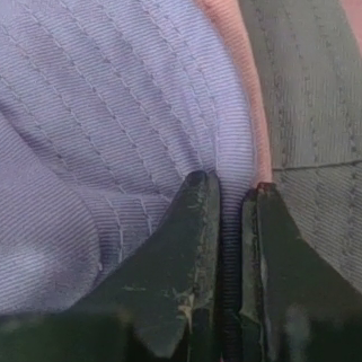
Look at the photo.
What depth does the camera see point (172, 222) at?
11.8 cm
Can you tell if point (233, 142) is more than 7.6 cm away from the camera?
Yep
What's the distance between point (97, 48) and point (179, 18)?
1.9 cm
Where along the depth axis is point (97, 48), counting from the camera?
14.9 cm
What depth does the camera see point (182, 186) at?
13.2 cm
